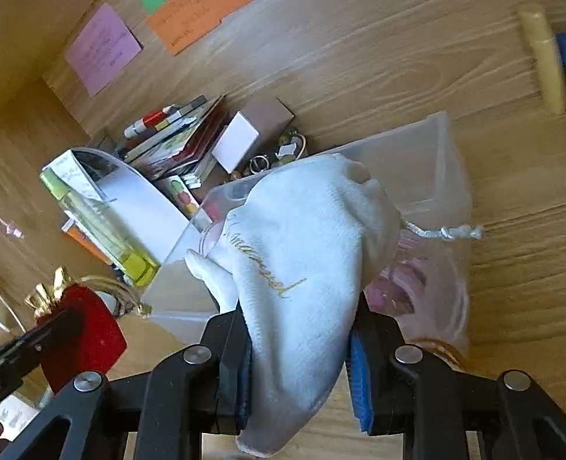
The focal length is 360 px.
### Estimate, in the real 3D scene, the distance from the spot at (325, 430) to the spot at (270, 268). Use centimetres.
15.4

### please estimate depth for the spot at (270, 268)
Use centimetres.
11.0

### Identify whichever of the spot at (62, 248) and the spot at (411, 86) lies farther from the camera.
spot at (62, 248)

### depth of the spot at (84, 251)
Use centimetres.
52.2

